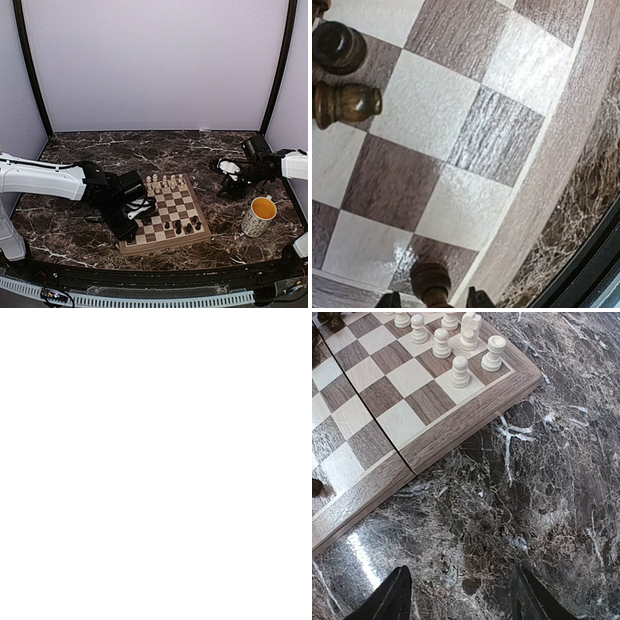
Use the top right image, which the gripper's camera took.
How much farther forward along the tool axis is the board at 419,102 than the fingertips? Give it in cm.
~3.1 cm

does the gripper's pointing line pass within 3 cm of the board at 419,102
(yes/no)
no

